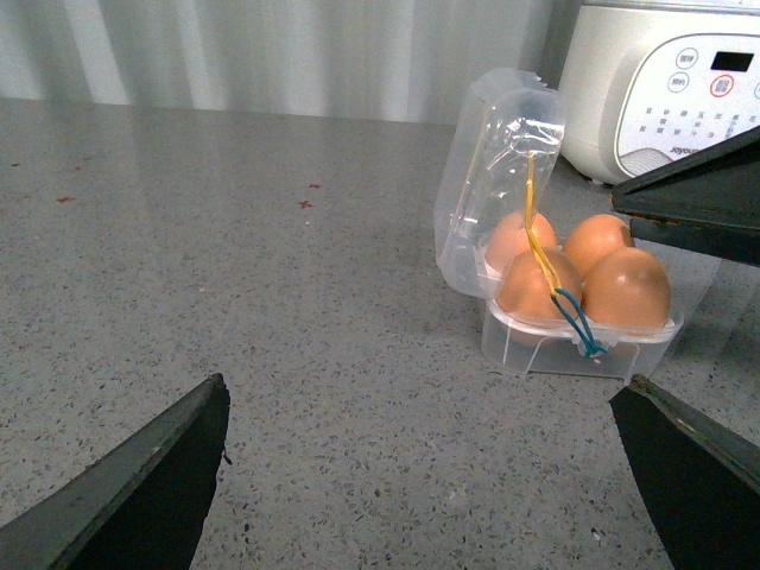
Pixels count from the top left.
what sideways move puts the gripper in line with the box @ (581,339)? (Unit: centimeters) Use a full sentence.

Compared with the fingertips, the box @ (581,339) sits off to the side by 8.7 centimeters to the right.

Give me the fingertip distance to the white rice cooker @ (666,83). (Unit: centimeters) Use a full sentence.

The distance from the fingertips to the white rice cooker @ (666,83) is 44.9 centimeters.

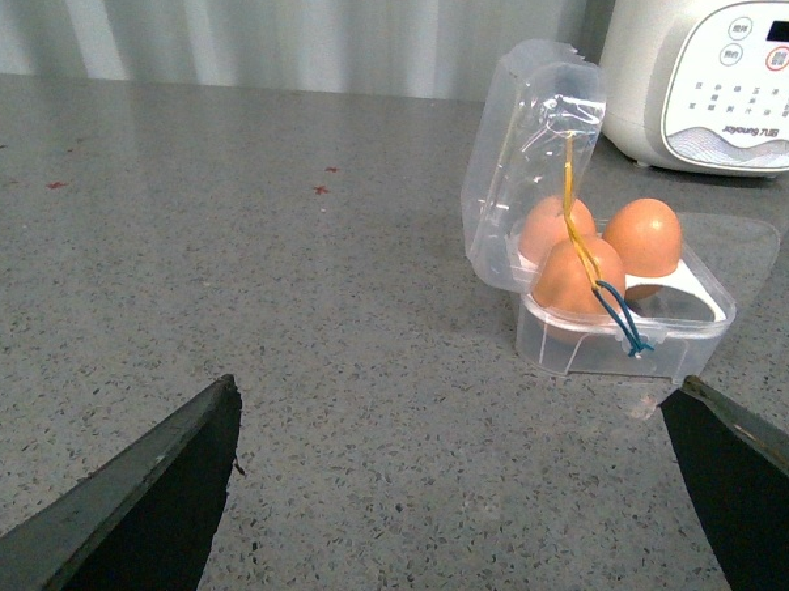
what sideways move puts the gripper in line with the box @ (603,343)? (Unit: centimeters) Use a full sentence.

Compared with the fingertips, the box @ (603,343) sits off to the side by 8.2 centimeters to the right.

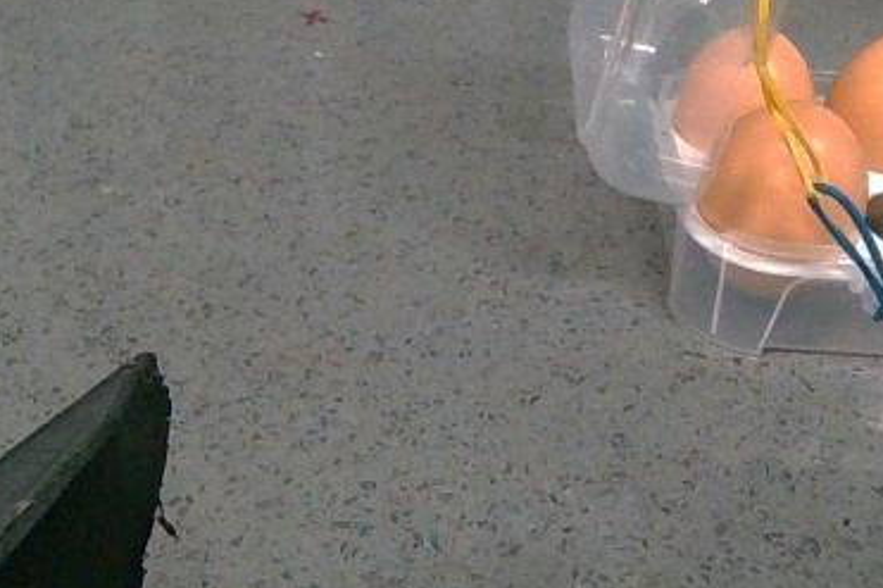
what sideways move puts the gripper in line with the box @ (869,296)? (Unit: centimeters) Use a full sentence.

Compared with the fingertips, the box @ (869,296) sits off to the side by 8.7 centimeters to the right.

